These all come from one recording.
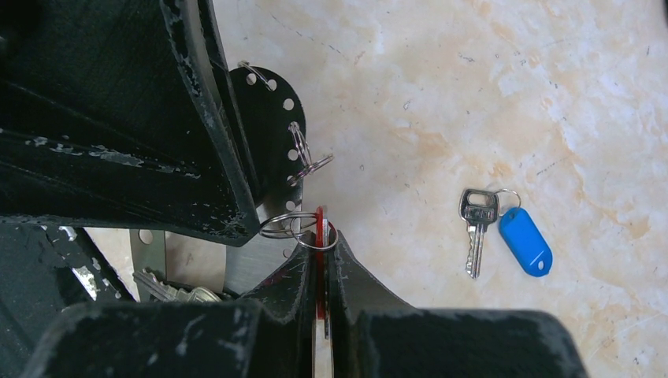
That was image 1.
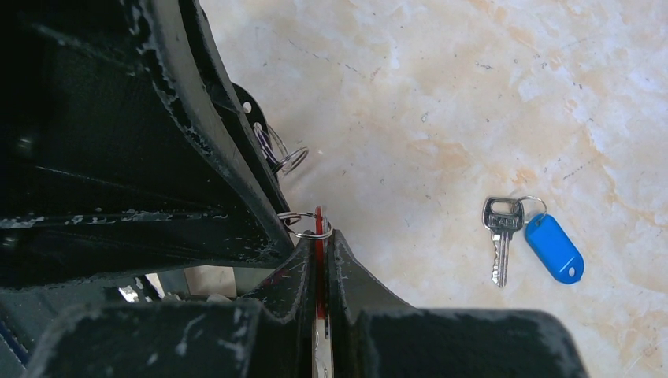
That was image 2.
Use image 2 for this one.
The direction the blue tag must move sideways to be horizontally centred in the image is left.
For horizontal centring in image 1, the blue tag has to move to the left.
